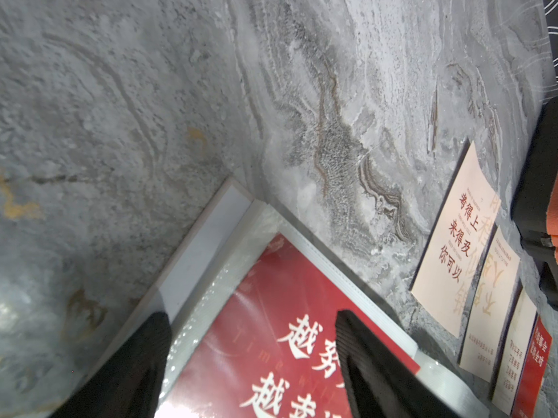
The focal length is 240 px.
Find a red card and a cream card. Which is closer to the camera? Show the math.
Red card: at (539, 346), depth: about 37.3 cm
Cream card: at (471, 205), depth: about 23.5 cm
Comparison: 23.5 < 37.3
Closer to the camera: cream card
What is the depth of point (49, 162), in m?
0.079
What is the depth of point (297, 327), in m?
0.122
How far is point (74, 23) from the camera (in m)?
0.080
